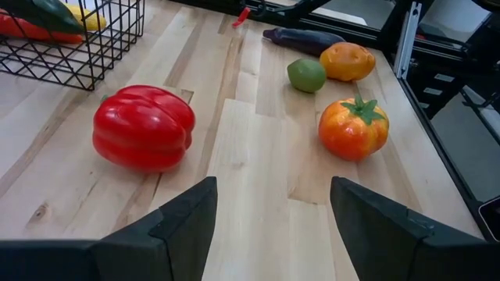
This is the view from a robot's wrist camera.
> If a scanner moves across this frame left to right, which of the orange tomato at pixel (353,129) or the red pepper at pixel (143,117) gets scanned earlier?
the red pepper
> Pulling the orange tomato at pixel (353,129) toward the side edge of the photo it's farthest from: right or left?
left
